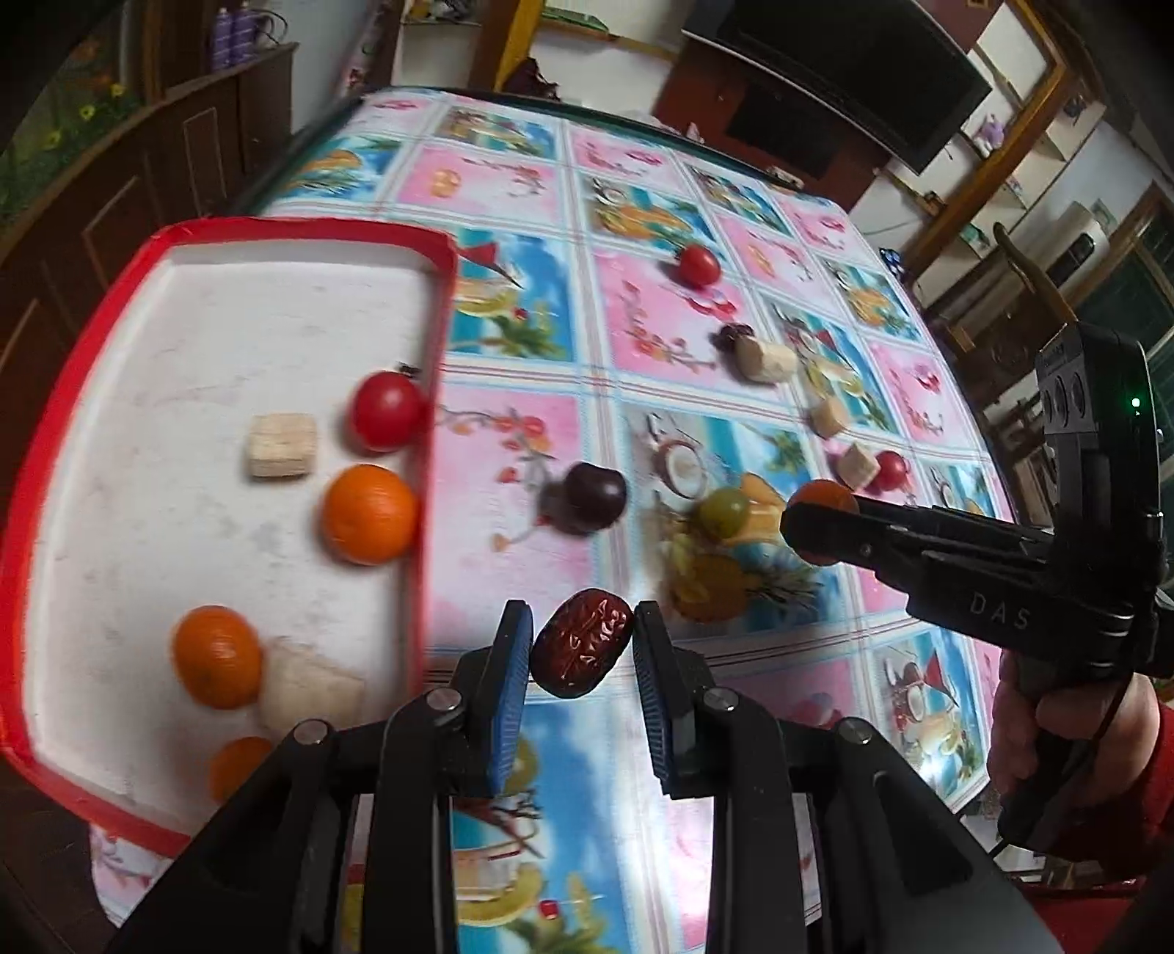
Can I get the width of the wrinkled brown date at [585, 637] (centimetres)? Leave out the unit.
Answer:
2.1
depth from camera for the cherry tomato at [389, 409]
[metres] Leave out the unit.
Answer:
0.163
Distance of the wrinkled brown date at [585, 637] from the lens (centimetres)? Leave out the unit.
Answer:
11.3
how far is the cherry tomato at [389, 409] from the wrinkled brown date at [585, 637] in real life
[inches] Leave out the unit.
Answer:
4.5
